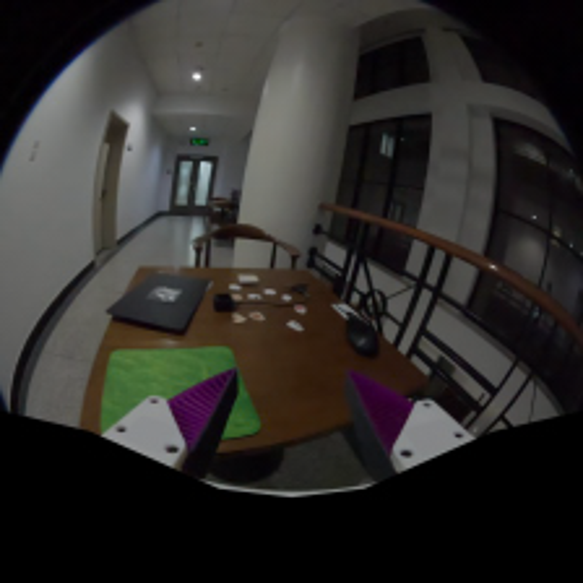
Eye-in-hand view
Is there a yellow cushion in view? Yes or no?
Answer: no
Where in the image do you see a brown wooden table, and how far from the camera (in m)?
Answer: (282, 370), 0.41 m
Range to the green mat?
Answer: 0.27 m
Point to a wooden handrail, then give the depth in m.
Answer: (451, 245), 0.72 m
